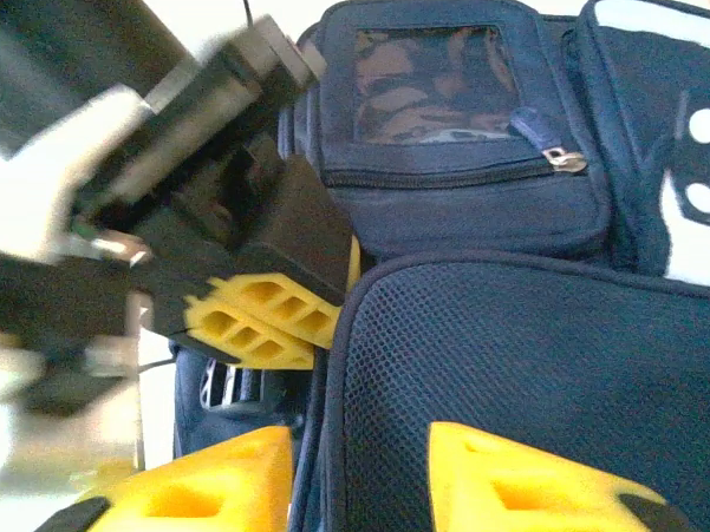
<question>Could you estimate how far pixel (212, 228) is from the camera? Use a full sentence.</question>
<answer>The depth of pixel (212, 228) is 11.2cm.</answer>
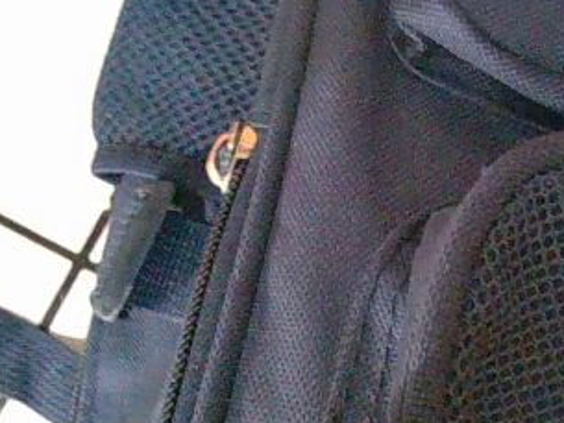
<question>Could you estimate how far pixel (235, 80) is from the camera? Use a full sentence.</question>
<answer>The depth of pixel (235, 80) is 18.8cm.</answer>
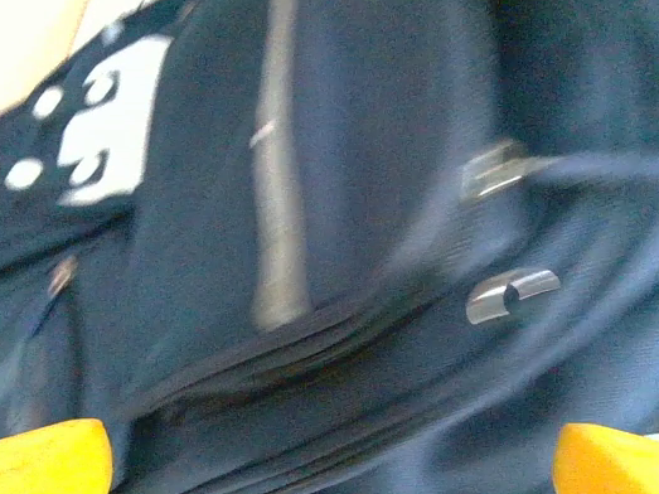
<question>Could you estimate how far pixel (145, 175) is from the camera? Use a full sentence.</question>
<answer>The depth of pixel (145, 175) is 21.8cm.</answer>
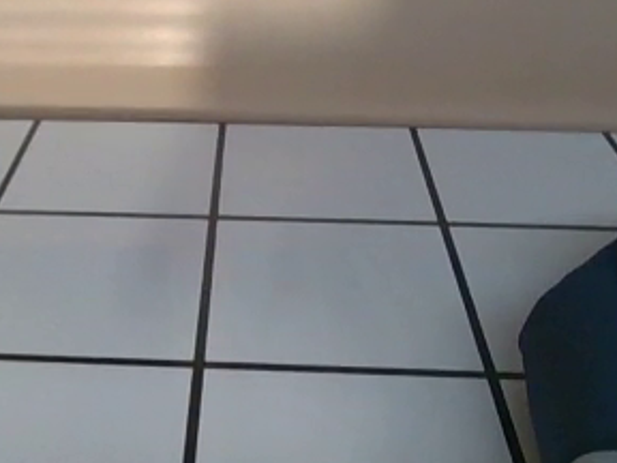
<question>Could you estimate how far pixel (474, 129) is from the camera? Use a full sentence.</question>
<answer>The depth of pixel (474, 129) is 46.5cm.</answer>
